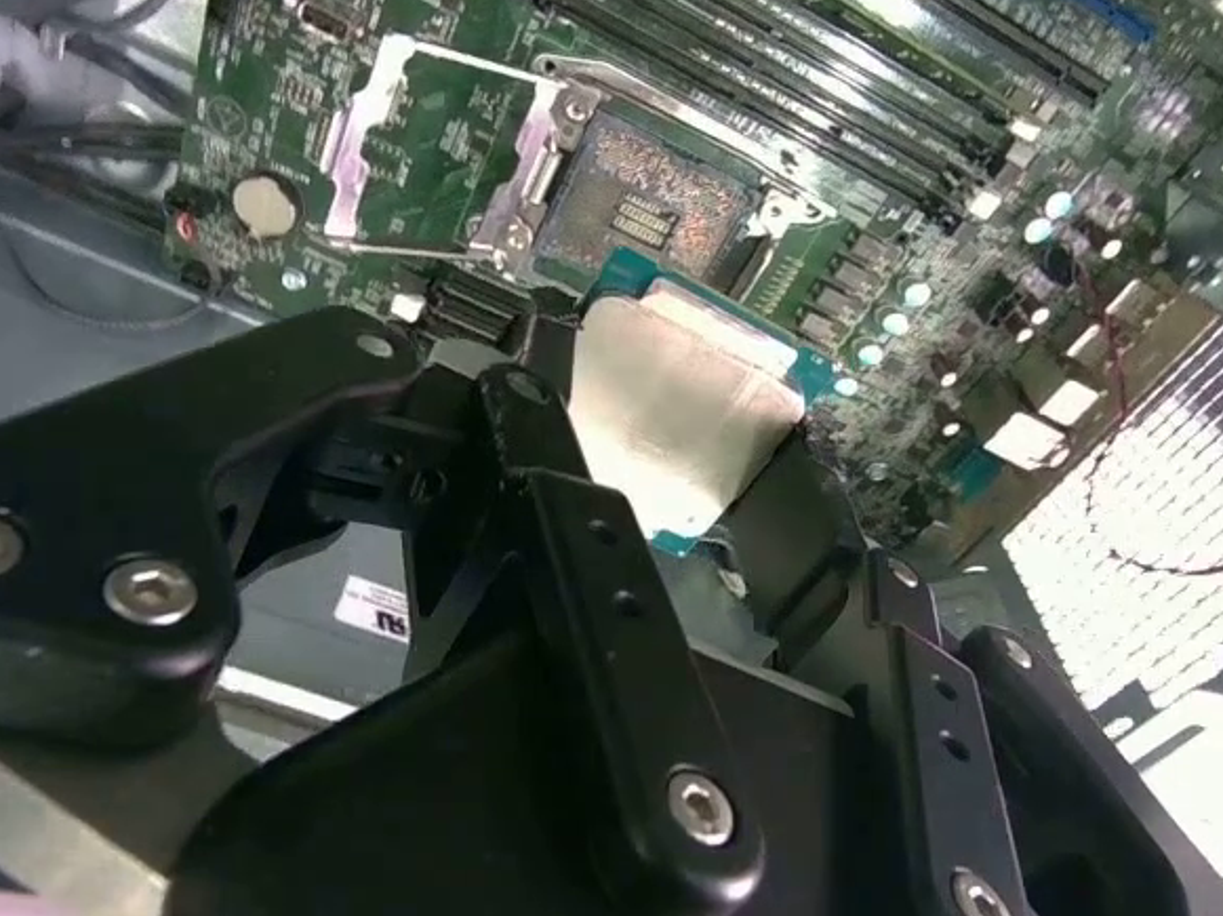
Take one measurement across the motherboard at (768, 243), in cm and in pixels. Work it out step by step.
Actual size: about 33.2 cm
Edges: (169, 243), (1165, 243)
Size in pixels = 1165 - 169 = 996 px
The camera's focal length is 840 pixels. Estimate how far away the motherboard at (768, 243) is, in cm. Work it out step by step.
Distance from the camera = focal length * actual size / size in pixels = 840 * 33.2 / 996 = 28.0 cm
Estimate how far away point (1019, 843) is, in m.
0.10
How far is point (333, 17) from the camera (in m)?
0.23
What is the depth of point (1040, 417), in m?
0.28
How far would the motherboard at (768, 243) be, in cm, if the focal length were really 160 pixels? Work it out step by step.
Distance from the camera = focal length * actual size / size in pixels = 160 * 33.2 / 996 = 5.3 cm
